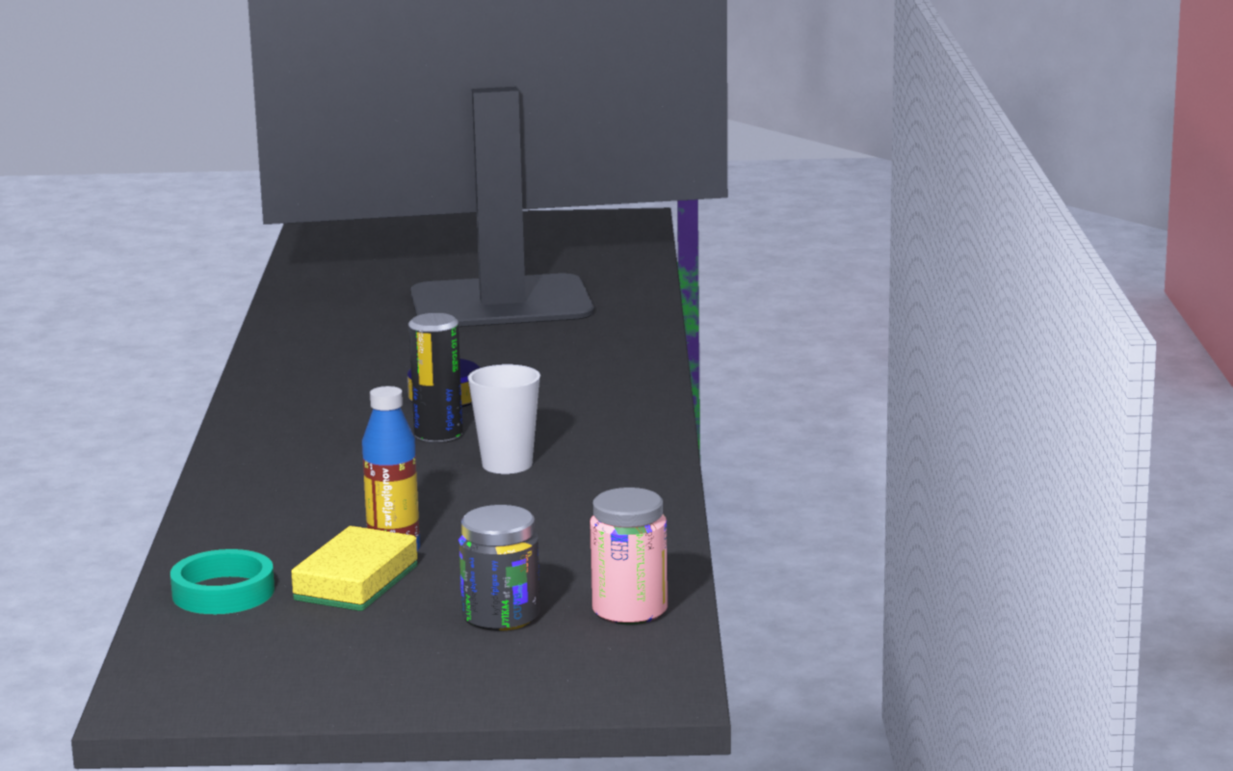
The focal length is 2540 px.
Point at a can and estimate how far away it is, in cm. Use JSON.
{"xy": [435, 378], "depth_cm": 271.9}
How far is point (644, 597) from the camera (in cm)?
229.0
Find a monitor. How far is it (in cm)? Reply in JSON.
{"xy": [487, 122], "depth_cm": 310.2}
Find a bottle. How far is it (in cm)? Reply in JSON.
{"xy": [390, 466], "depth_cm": 242.6}
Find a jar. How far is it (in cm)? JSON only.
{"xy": [628, 556], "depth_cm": 227.4}
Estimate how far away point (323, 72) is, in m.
3.08
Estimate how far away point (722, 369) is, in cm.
545.2
